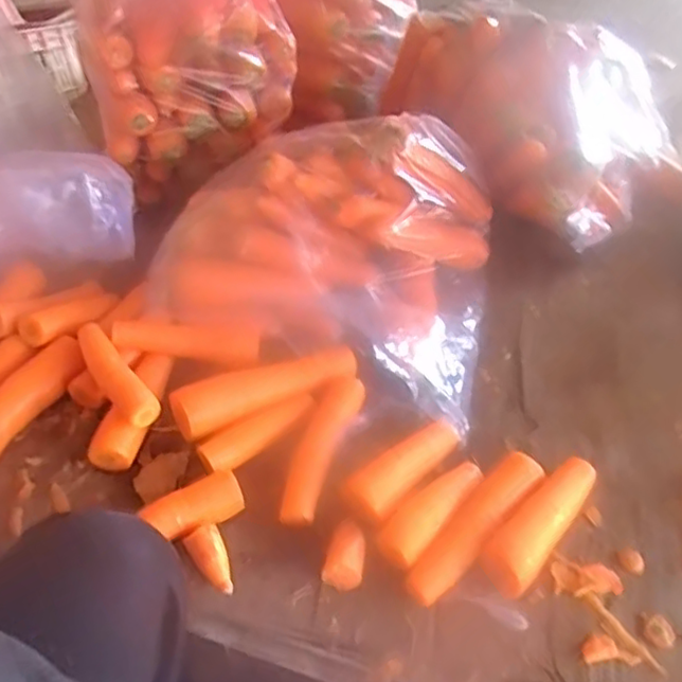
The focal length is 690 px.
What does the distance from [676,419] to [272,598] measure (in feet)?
1.429

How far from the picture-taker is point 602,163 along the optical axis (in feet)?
2.560

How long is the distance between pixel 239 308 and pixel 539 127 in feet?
1.336

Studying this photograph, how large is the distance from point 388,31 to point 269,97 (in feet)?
0.697

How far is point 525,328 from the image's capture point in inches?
31.06

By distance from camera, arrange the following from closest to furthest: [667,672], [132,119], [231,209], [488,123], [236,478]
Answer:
[667,672], [236,478], [231,209], [132,119], [488,123]

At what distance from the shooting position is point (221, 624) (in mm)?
571

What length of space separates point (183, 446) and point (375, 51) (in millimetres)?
636

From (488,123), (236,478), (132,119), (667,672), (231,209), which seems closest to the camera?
(667,672)

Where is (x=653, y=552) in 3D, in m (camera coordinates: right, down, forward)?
(0.270, 0.182, 0.597)

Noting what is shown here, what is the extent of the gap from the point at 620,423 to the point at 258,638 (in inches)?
16.01

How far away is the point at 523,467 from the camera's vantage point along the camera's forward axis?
2.044 ft

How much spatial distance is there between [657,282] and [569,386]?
0.209 m

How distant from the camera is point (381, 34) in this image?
0.965m

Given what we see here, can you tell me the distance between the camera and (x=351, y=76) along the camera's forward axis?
1.018 meters

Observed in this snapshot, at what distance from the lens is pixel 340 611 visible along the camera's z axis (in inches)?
22.32

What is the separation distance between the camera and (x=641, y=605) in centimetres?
56.2

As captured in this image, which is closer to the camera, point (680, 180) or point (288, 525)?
point (288, 525)

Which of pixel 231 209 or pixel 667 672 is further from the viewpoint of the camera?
pixel 231 209

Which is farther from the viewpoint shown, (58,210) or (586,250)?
(586,250)

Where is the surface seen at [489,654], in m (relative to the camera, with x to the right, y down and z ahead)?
(0.115, 0.243, 0.535)

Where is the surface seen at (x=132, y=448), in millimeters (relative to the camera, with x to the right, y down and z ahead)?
(-192, 99, 639)

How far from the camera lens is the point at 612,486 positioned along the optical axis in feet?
2.121
